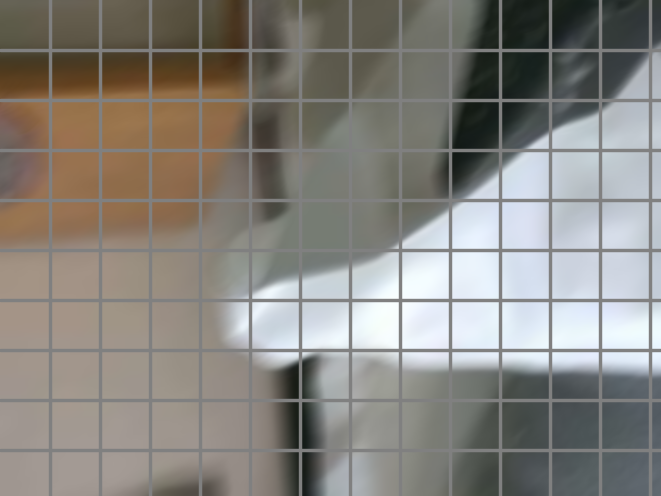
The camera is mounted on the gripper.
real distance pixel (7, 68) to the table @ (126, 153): 12.9 cm.
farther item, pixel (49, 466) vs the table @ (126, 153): Pixel (49, 466).
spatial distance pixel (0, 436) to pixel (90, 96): 36.5 cm.
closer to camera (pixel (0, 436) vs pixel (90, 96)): Pixel (90, 96).
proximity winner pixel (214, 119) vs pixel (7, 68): Pixel (7, 68).
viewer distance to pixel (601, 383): 40.3 cm.
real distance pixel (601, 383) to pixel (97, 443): 50.3 cm.
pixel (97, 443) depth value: 66.0 cm.
